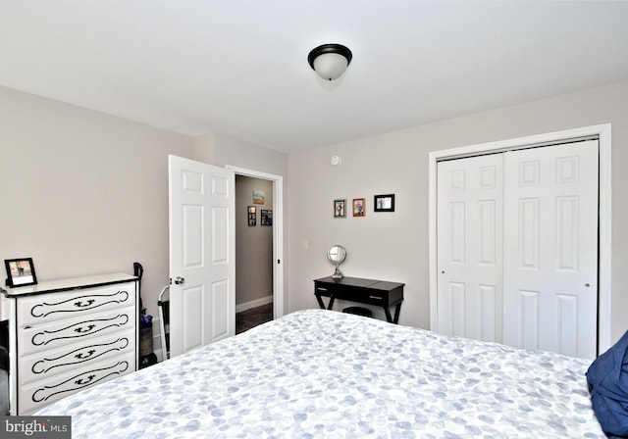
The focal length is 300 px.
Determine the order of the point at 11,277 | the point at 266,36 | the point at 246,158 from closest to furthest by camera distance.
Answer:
the point at 266,36
the point at 11,277
the point at 246,158

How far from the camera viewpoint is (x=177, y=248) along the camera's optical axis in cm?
276

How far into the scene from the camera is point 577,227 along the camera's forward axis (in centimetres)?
243

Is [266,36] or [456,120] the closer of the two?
[266,36]

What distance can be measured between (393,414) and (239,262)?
156 inches

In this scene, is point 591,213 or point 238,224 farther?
point 238,224

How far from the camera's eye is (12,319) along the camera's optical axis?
1945mm

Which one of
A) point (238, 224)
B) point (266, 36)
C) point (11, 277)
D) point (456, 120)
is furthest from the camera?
point (238, 224)

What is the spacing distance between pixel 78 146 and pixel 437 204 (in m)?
3.42

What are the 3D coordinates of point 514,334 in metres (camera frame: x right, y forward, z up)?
(1.82, 2.69, -1.04)

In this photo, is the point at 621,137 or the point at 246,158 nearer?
the point at 621,137

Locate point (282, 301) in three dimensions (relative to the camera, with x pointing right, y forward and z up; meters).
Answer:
(-0.44, 4.11, -1.14)

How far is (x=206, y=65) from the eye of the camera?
1.96 m

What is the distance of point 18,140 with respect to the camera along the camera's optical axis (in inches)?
90.3

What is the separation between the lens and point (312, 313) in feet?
7.11

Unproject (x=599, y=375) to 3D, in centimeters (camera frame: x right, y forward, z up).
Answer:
(103, 107, -56)

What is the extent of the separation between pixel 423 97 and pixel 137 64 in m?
2.13

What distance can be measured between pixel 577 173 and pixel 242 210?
4.05 meters

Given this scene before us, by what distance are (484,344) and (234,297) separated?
2.56m

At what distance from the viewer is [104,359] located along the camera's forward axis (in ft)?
7.73

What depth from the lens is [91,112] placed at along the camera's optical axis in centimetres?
268

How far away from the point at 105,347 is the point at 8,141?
1.74 meters

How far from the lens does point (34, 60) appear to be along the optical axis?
1.90 metres
